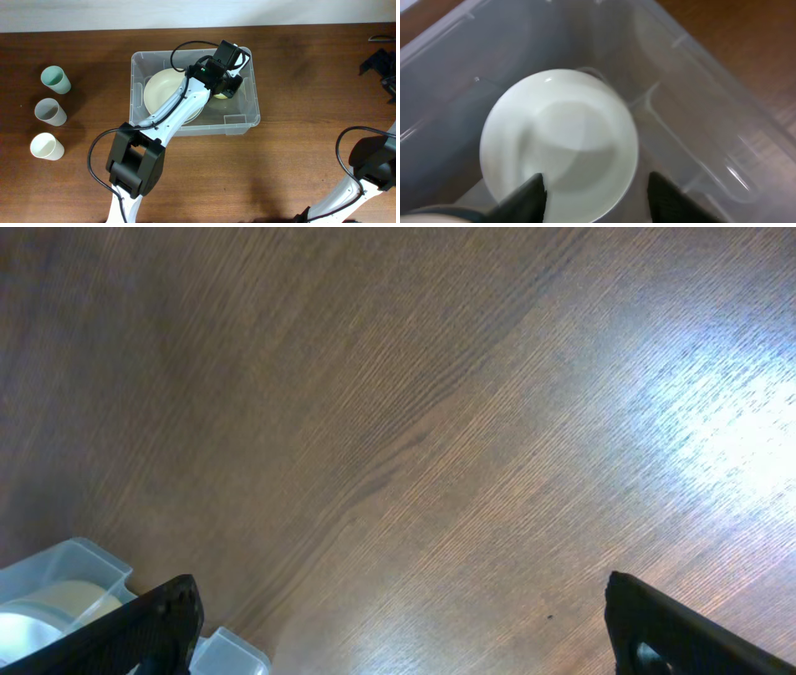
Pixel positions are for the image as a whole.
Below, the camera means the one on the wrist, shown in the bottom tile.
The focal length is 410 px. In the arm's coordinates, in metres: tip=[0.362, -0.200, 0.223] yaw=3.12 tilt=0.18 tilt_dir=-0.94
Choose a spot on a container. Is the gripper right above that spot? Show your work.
Container: at (65, 579)
Spot straight below the gripper: (427, 410)
Offset right in the picture ~ -0.339 m
Offset up in the picture ~ -0.168 m
Picture right, in the arm's axes = (cos(yaw), sin(yaw)) = (cos(3.12), sin(3.12)) = (-1.000, 0.022)
Picture up, in the arm's axes = (-sin(yaw), cos(yaw)) = (-0.022, -1.000)
Move = offset right * picture right + offset up * picture up = -0.339 * (-1.000, 0.022) + (-0.168) * (-0.022, -1.000) = (0.343, 0.161) m
Target = tip + move = (0.362, -0.200) + (0.343, 0.161) = (0.705, -0.039) m
Length of the move = sqrt(0.343**2 + 0.161**2) = 0.379 m
Lined up (within 0.02 m)? 0.379 >= 0.02, so no
